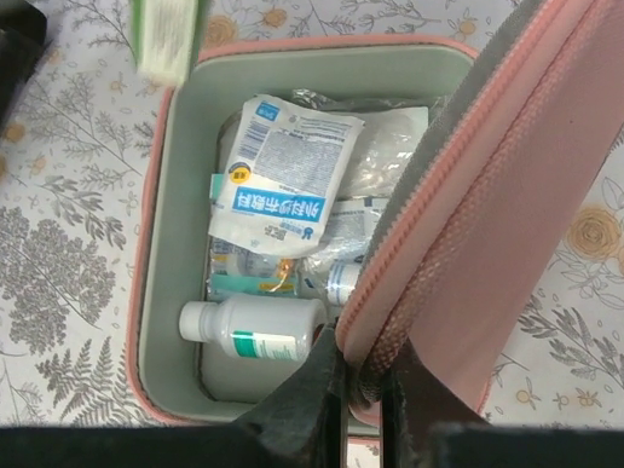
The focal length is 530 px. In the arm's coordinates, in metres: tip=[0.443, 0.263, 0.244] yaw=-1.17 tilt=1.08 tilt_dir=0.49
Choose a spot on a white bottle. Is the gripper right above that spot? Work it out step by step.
White bottle: pixel (254, 328)
Where the gripper would land: (425, 356)
Error right in the picture: about -0.111 m
Error up in the picture: about 0.018 m
Picture right, in the arm's axes = (cos(yaw), sin(yaw)) = (cos(-1.17), sin(-1.17)) = (0.390, -0.921)
Picture up, in the arm's axes = (-sin(yaw), cos(yaw)) = (0.921, 0.390)
Move = error right * picture right + error up * picture up = -0.111 * (0.390, -0.921) + 0.018 * (0.921, 0.390) = (-0.027, 0.109) m
New position = tip + move = (0.443, 0.263) + (-0.027, 0.109) = (0.416, 0.372) m
Length of the move = sqrt((-0.027)^2 + 0.109^2) = 0.112 m
Lined up (within 0.02 m)? 0.112 >= 0.02, so no
